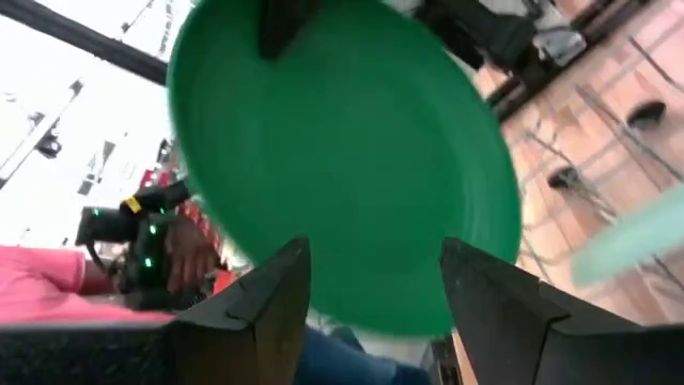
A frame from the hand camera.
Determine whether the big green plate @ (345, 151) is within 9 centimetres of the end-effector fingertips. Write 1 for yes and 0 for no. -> 0
